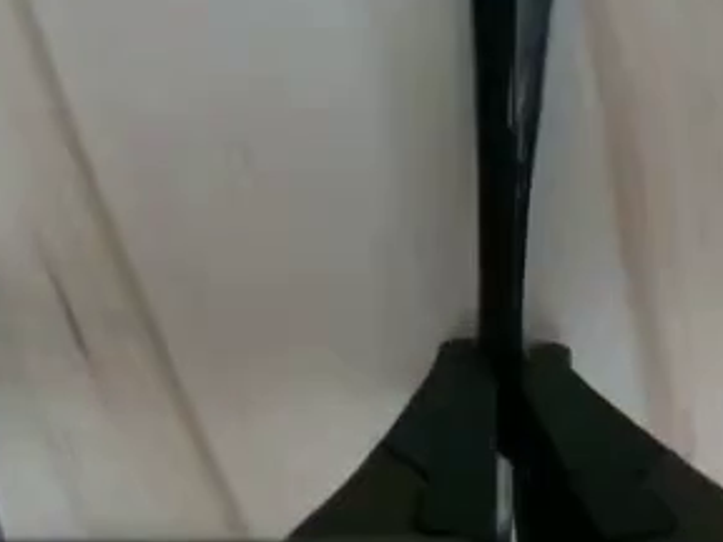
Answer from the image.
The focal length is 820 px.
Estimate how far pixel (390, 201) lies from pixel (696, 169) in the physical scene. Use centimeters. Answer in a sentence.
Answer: The distance of pixel (696, 169) from pixel (390, 201) is about 3.4 centimetres.
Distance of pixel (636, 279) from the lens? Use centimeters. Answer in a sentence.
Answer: The distance from the camera to pixel (636, 279) is 9.3 centimetres.
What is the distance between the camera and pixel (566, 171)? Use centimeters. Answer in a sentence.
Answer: Pixel (566, 171) lies at roughly 8.7 centimetres from the camera.
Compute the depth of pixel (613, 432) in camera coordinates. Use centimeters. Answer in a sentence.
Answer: The camera depth at pixel (613, 432) is 7.7 centimetres.
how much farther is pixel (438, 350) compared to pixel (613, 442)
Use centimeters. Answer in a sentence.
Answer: The depth of pixel (438, 350) exceeds that of pixel (613, 442) by 2.6 centimetres.
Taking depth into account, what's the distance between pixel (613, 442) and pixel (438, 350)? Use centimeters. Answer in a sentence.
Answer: The distance separating pixel (613, 442) and pixel (438, 350) is roughly 3.0 centimetres.
